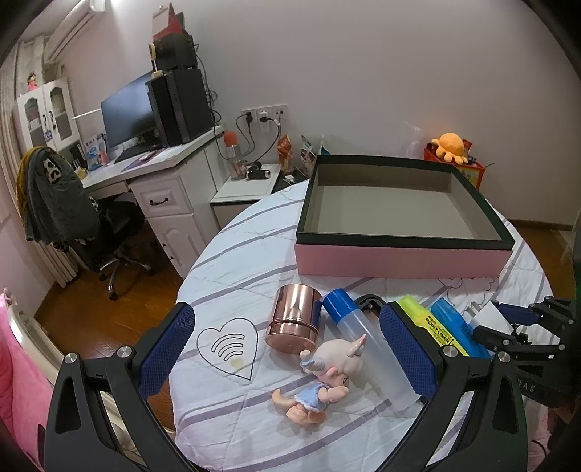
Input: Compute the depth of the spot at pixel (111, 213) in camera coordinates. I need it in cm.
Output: 101.7 cm
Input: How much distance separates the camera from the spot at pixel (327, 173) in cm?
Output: 39.8 cm
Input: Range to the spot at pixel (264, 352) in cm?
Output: 18.6 cm
